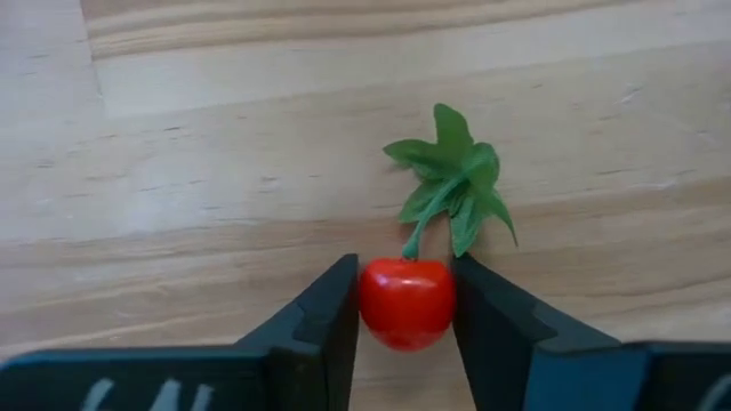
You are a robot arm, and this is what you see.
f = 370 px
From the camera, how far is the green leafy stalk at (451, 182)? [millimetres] Approximately 101 millimetres.
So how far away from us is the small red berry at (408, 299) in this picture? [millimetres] Approximately 92 millimetres.
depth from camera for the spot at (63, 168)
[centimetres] Approximately 11.2 centimetres.
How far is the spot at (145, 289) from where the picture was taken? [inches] Approximately 4.5 inches.
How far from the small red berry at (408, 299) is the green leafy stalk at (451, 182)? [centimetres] Approximately 3.4 centimetres.
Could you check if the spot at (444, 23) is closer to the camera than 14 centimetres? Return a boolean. True
